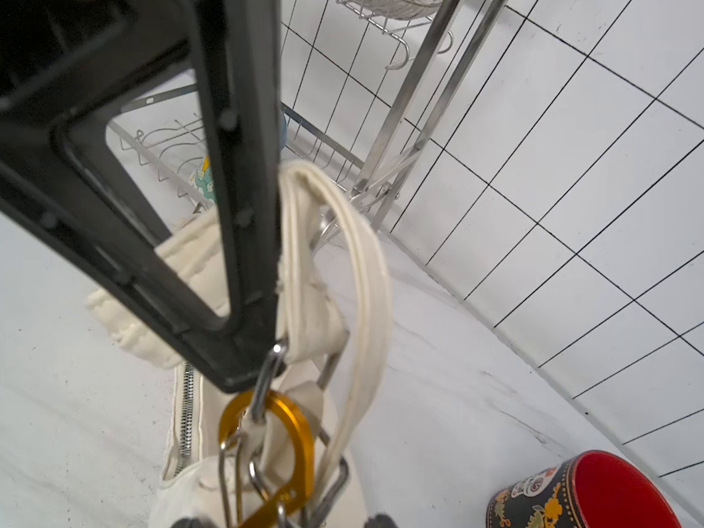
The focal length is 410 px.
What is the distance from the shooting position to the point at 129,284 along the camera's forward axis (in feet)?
0.254

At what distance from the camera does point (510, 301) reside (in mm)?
631

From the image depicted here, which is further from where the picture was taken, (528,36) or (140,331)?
(528,36)

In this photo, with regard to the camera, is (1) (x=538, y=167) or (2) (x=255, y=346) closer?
(2) (x=255, y=346)

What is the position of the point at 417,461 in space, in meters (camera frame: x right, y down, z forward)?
(0.066, 0.194, 0.437)

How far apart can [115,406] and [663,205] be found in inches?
23.03

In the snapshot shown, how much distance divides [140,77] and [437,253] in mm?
626

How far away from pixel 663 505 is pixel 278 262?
44.9 centimetres

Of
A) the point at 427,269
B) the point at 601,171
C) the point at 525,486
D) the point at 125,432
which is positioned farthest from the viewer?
the point at 427,269

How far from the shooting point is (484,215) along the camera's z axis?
61.7cm

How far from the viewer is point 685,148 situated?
18.82 inches

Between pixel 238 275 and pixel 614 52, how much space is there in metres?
0.533

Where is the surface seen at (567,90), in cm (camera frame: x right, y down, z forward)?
(22.9, -17.4, 51.9)

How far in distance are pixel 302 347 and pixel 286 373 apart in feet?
0.045

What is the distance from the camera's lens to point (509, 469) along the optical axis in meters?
0.479

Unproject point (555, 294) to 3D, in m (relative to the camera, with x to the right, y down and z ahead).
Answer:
(0.258, 0.041, 0.592)

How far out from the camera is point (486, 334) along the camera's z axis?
23.85 inches

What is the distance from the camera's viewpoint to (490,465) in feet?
1.548

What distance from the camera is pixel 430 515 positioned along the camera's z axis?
40.4 centimetres

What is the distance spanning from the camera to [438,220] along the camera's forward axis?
2.156 ft

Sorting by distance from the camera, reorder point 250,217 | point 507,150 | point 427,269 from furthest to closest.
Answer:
1. point 427,269
2. point 507,150
3. point 250,217

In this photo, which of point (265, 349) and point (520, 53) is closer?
point (265, 349)
